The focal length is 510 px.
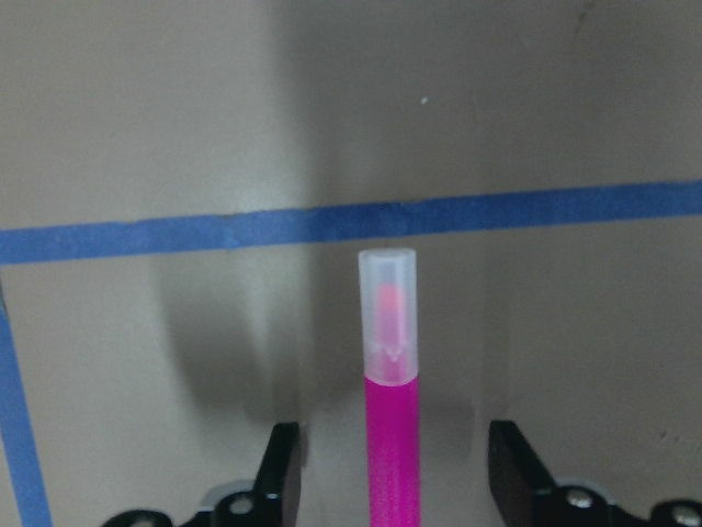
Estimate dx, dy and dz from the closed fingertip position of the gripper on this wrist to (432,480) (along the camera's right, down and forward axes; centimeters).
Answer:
(1.2, 1.0, 0.1)

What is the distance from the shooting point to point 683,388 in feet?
0.51

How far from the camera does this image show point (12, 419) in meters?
0.16

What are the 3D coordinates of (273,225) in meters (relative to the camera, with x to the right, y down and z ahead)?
(-0.023, -0.011, 0.145)

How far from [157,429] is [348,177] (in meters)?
0.10

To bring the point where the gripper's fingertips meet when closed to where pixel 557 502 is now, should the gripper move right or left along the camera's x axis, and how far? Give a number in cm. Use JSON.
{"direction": "right", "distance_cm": 3.1}

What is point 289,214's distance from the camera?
0.14 m

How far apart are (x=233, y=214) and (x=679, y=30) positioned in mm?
131

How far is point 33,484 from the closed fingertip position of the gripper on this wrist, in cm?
11.5

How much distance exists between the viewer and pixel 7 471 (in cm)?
15.9

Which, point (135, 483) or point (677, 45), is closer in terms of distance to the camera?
point (677, 45)

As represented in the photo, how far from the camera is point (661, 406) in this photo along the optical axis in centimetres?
15.7

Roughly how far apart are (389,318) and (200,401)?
2.51 inches

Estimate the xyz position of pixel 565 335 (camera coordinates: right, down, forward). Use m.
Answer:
(0.063, 0.021, 0.152)

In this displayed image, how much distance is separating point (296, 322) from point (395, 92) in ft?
0.23

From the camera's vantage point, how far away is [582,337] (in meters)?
0.15

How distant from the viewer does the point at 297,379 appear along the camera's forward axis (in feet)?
0.51

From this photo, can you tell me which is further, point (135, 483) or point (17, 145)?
point (135, 483)

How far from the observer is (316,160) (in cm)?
14.1

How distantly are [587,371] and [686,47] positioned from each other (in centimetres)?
9.4

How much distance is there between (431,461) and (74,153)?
0.14 metres

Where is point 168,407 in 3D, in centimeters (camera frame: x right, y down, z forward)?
(-5.7, 4.3, 15.5)

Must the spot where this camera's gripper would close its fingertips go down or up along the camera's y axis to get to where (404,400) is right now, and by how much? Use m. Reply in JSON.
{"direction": "up", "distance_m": 0.018}

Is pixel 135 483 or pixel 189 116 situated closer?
pixel 189 116

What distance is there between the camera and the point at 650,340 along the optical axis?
0.15 m
